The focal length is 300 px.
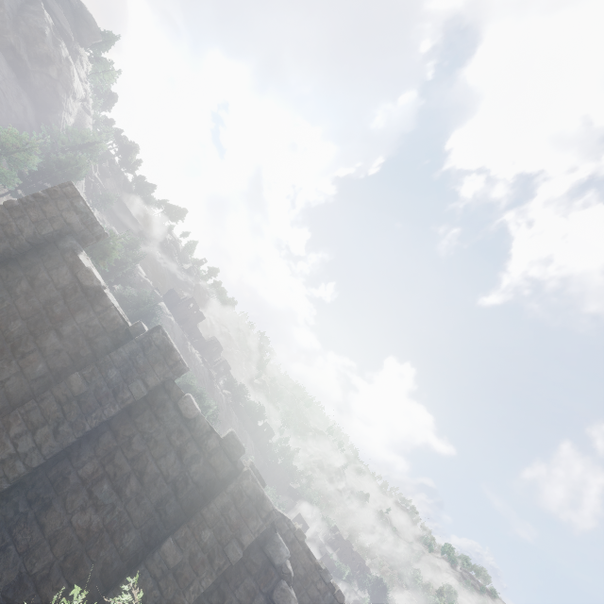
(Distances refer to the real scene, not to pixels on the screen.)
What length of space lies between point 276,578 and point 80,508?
473 cm

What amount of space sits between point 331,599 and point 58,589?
1429 cm

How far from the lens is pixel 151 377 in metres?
7.44

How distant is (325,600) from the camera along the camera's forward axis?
15.1 m

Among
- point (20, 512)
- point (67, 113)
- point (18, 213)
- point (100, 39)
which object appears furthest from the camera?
point (100, 39)

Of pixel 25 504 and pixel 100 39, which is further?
pixel 100 39

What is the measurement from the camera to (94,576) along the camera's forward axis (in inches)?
251

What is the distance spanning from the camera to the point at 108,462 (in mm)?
7027

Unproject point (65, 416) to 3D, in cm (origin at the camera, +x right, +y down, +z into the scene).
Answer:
(-531, 257, 678)

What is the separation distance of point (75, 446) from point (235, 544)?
169 inches

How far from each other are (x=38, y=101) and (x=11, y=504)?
2398 inches

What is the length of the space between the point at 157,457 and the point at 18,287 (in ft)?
18.4

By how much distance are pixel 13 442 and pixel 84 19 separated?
85.0 meters

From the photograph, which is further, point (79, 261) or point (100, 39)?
point (100, 39)

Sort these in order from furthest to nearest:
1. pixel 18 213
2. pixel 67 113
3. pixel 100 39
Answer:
pixel 100 39, pixel 67 113, pixel 18 213

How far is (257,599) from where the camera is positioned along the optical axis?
6941mm

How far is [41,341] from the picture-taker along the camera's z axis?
747cm

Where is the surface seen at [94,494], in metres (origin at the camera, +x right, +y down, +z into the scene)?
(-4.66, 4.34, 6.79)

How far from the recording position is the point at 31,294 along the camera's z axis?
7750mm

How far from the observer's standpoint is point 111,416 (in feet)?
23.5

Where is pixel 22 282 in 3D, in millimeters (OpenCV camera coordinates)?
(-7221, -499, 7793)

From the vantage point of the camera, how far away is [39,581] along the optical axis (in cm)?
615

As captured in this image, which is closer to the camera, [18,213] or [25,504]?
[25,504]
